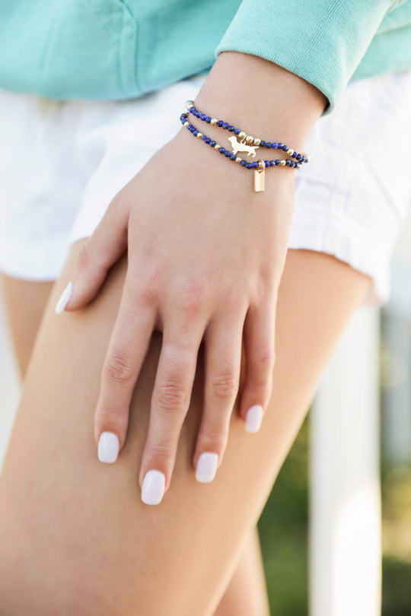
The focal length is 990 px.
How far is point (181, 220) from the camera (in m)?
0.47
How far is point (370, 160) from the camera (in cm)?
53.7
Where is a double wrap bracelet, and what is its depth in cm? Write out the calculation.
Position in the image: (243, 146)
Endpoints: (181, 115), (300, 167)
Span in pixels = √((300 − 181)² + (167 − 115)²) = 130 px
Real span ≈ 6.2 cm
Distance = focal length × real span ÷ span in pixels = 990 × 6.2 ÷ 130 = 47.2 cm
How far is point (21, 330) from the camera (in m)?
0.68
